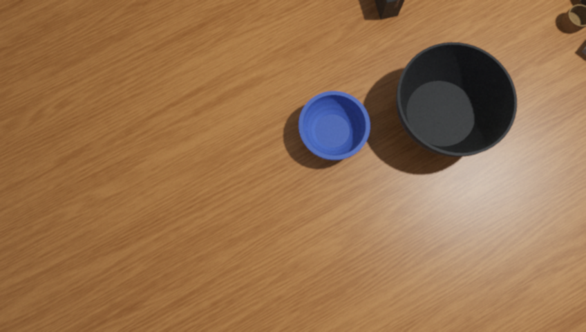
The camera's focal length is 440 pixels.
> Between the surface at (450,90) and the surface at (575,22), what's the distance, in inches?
8 inches
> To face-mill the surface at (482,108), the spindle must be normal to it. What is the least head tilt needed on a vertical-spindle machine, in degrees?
58°
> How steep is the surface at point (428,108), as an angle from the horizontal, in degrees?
0°
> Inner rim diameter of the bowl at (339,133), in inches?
3 inches
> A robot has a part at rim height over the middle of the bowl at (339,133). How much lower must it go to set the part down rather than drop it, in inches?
1 inch
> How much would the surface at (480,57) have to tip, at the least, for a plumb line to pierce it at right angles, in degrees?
82°
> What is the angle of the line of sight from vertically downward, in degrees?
12°
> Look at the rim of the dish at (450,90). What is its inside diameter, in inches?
5 inches
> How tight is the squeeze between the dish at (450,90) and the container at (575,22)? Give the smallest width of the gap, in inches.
6 inches
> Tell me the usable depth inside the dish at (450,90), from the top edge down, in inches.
2 inches
